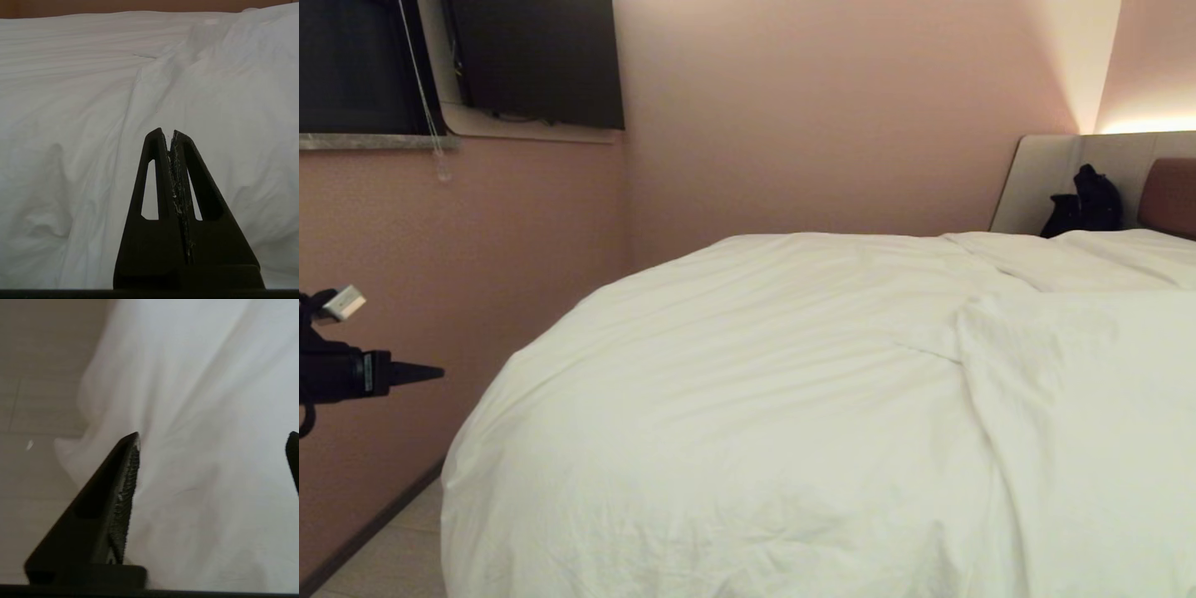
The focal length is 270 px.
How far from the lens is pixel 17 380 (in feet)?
3.059

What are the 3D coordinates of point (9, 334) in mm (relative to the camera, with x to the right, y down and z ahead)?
(-465, -387, 992)

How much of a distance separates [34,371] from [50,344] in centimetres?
12.1

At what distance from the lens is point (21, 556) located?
2.489 ft

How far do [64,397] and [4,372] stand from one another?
0.201 meters

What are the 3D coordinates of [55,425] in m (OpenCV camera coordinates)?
(-0.286, -0.072, 0.888)

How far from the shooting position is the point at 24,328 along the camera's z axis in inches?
39.64

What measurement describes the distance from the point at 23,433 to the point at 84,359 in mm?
326

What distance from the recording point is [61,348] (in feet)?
3.253

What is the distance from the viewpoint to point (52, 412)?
0.902 m

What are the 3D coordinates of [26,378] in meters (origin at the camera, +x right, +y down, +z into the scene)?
(-0.390, -0.225, 0.937)

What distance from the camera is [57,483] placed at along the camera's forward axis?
32.43 inches

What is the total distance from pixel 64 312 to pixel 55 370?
0.256 metres

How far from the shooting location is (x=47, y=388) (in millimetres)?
932

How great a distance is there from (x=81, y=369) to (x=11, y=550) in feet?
1.948

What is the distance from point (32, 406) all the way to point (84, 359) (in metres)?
0.239

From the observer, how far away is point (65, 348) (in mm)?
995

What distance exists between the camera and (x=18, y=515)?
787 millimetres
